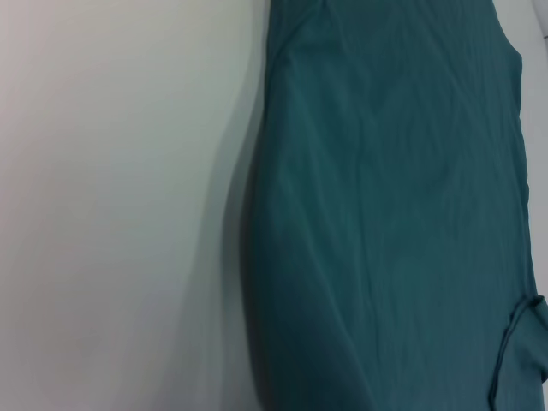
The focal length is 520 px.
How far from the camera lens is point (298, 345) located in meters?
0.206

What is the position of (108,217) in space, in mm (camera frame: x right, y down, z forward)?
(-47, 3, 154)

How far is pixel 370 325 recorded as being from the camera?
0.888ft

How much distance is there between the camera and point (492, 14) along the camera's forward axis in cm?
68.0

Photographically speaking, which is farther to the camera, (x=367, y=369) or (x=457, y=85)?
(x=457, y=85)

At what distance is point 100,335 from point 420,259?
0.813 ft

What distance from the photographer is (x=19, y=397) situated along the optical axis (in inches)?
4.92

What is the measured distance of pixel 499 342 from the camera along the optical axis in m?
0.462

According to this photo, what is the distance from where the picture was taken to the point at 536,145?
819 mm

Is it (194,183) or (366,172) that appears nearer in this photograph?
(194,183)

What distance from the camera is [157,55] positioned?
182 millimetres

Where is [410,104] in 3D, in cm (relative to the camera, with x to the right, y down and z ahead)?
(10.3, -7.5, 37.8)

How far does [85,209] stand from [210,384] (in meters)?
0.072

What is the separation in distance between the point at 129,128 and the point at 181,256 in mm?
45

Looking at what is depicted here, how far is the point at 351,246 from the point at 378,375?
69mm

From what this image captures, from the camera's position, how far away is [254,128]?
22.2cm

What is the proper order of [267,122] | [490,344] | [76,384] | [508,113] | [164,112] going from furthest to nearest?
[508,113] > [490,344] > [267,122] > [164,112] > [76,384]

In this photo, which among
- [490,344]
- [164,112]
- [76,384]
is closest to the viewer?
[76,384]

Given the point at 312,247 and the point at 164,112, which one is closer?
the point at 164,112

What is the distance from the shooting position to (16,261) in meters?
0.130

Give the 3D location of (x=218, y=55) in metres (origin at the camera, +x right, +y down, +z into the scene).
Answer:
(-0.020, -0.062, 0.210)

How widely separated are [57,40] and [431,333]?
281mm

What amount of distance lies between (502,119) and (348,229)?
17.48 inches
